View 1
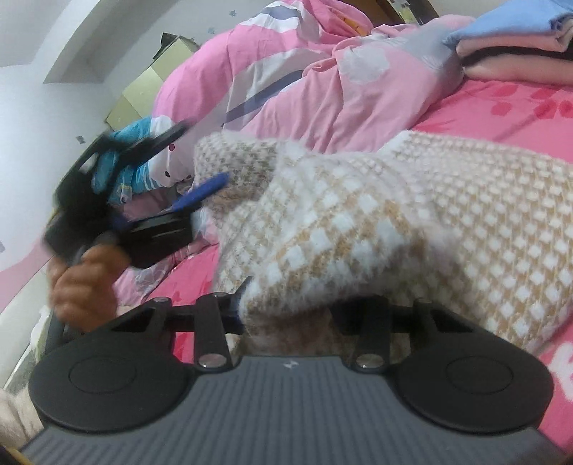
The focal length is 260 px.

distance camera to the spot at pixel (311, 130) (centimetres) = 49
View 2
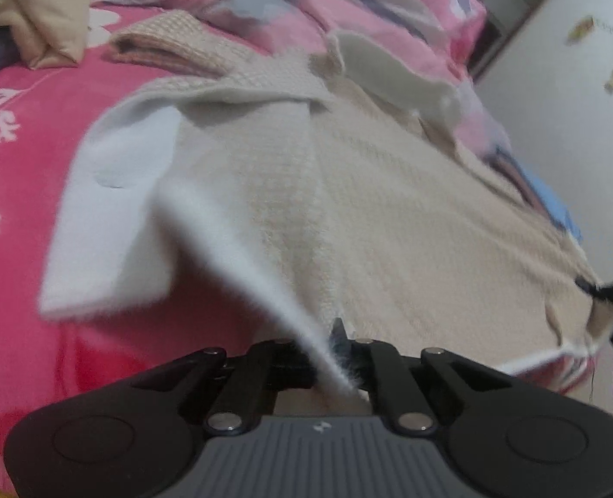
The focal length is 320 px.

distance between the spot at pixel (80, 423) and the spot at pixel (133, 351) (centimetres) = 9
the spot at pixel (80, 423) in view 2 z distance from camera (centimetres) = 5
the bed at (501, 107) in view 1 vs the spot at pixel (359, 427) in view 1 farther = bed at (501, 107) in view 1
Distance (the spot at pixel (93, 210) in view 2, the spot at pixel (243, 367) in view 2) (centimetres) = 12
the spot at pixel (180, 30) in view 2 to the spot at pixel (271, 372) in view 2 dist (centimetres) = 43
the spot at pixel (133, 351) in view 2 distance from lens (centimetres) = 13
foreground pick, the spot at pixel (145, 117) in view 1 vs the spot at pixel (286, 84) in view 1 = spot at pixel (286, 84) in view 1
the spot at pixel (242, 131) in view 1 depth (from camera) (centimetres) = 64
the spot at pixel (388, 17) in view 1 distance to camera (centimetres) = 195
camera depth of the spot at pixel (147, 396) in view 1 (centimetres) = 4
